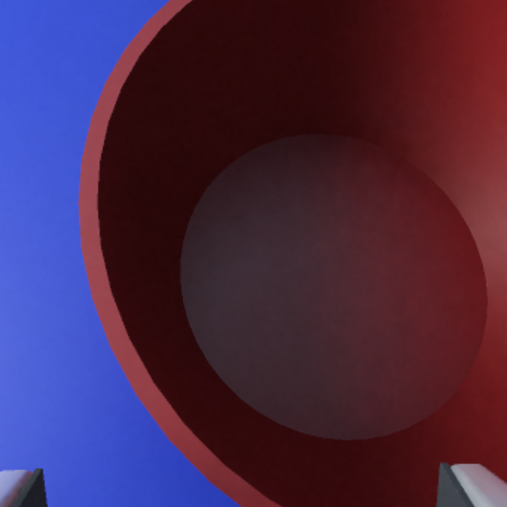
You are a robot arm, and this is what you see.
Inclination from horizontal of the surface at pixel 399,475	69 degrees
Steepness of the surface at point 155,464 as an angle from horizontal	0 degrees
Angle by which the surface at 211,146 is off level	66 degrees
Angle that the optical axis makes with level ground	70 degrees
